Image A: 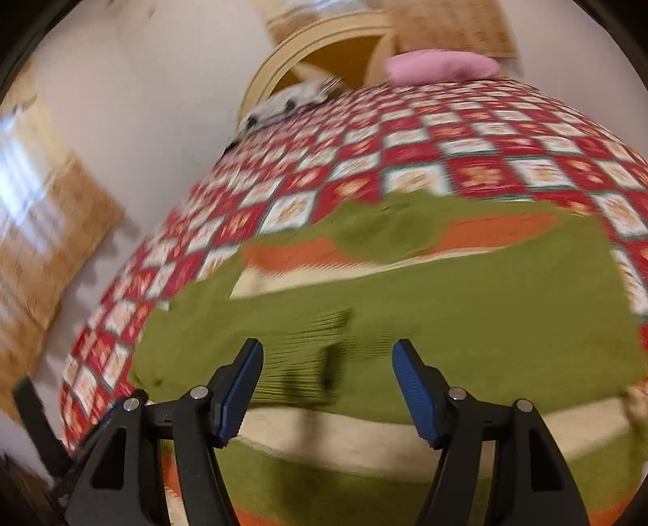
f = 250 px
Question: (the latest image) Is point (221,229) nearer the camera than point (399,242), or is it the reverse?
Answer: point (399,242)

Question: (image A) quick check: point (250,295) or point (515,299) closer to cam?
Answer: point (515,299)

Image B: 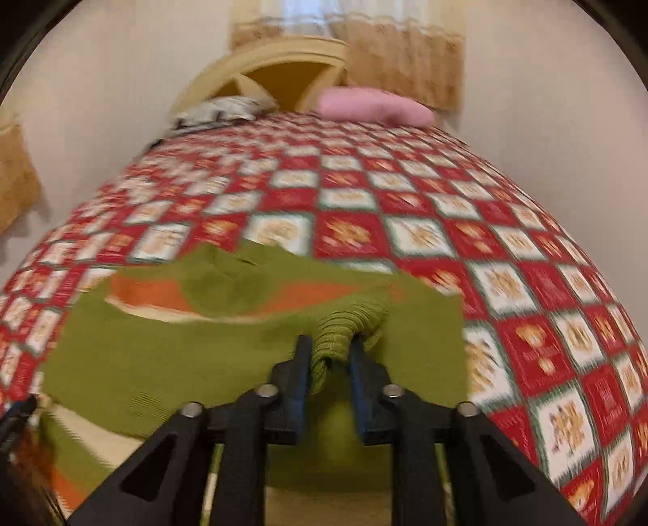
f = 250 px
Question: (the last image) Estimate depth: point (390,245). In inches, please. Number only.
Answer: 10.1

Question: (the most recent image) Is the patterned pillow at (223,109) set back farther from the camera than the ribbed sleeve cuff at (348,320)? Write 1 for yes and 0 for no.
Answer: 1

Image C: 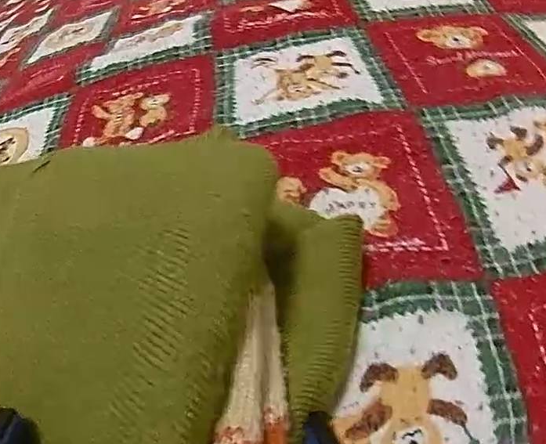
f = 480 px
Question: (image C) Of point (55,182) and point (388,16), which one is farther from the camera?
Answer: point (388,16)

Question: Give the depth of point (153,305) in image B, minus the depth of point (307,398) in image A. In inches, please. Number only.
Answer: 2.0

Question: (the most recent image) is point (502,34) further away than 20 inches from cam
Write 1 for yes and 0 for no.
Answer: 0

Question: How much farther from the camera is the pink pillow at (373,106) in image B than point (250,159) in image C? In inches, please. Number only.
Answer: 26.5

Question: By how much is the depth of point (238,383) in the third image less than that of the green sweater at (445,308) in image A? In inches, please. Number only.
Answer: 1.4

